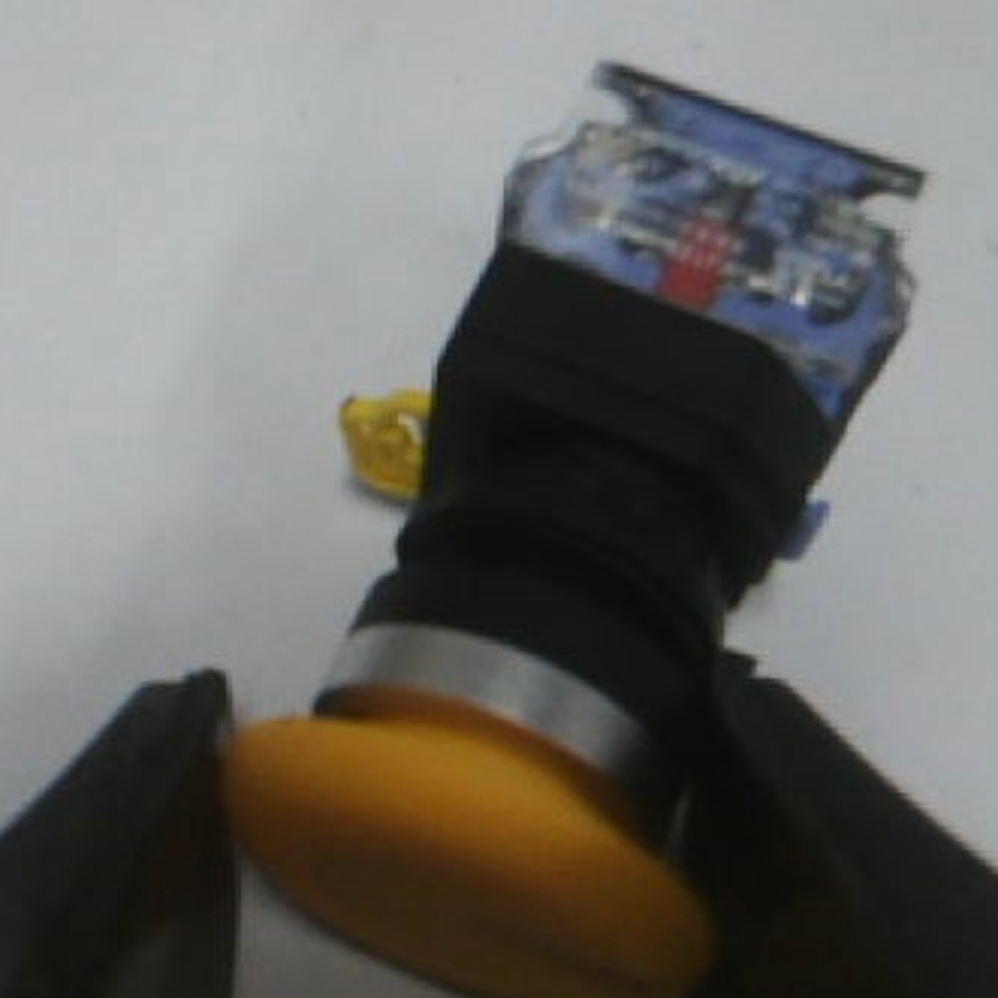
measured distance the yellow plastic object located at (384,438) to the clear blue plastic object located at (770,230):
41 mm
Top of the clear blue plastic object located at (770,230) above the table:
30 mm
